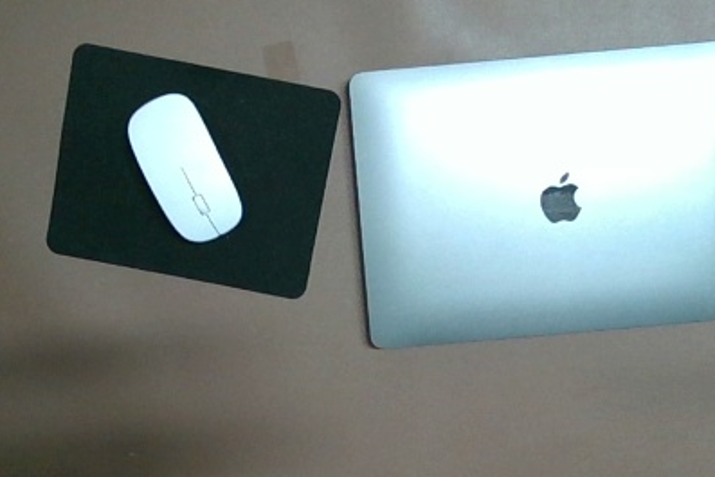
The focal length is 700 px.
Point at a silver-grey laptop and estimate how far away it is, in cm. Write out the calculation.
Pixel: (553, 195)
Edge pixels: (550, 57), (573, 330)
Apparent span = sqrt((573 - 550)**2 + (330 - 57)**2) = 274 px
True span ~ 20.8 cm
Distance from the camera = focal length * true span / apparent span = 700 * 20.8 / 274 = 53.1 cm
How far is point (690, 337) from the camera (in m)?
0.551
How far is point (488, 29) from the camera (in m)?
0.520
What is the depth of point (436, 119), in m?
0.523
